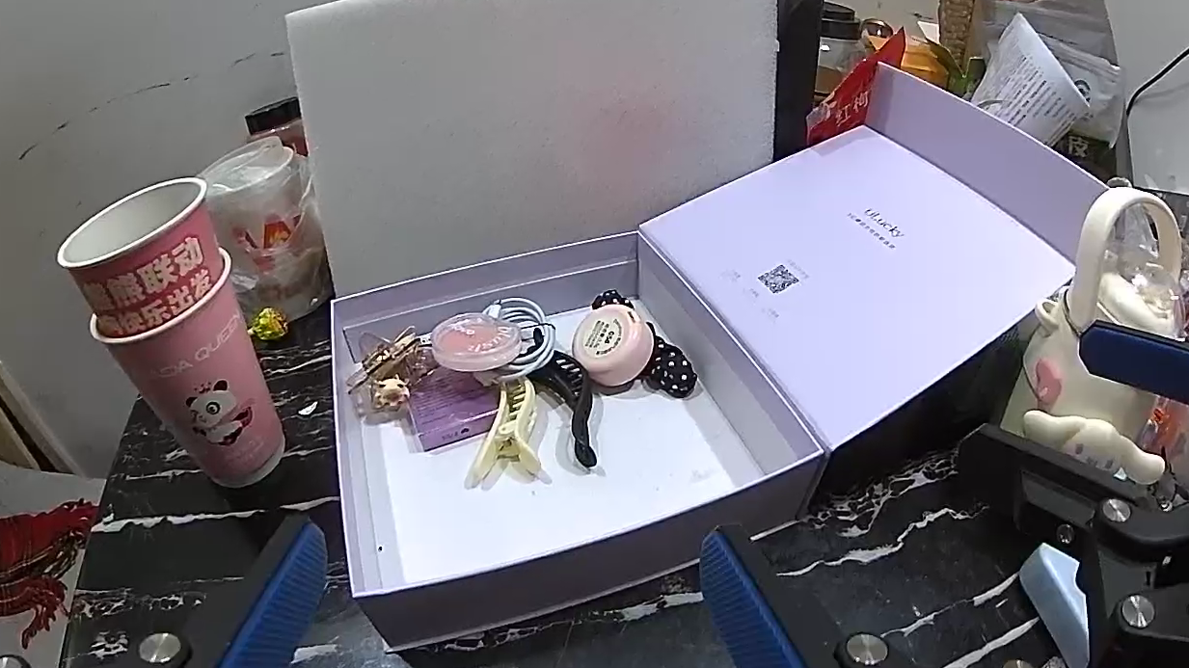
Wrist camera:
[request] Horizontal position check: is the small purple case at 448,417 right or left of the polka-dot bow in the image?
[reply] left
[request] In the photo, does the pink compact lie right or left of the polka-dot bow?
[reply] left
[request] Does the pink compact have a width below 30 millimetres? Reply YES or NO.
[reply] NO
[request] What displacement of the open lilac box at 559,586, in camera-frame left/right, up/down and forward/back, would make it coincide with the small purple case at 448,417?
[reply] 57 millimetres left, then 69 millimetres up, then 92 millimetres forward
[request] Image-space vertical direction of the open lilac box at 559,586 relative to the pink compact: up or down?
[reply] down
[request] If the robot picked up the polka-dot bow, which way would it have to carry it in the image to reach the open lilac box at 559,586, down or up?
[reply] down
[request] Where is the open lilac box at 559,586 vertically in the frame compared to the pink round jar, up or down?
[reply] down
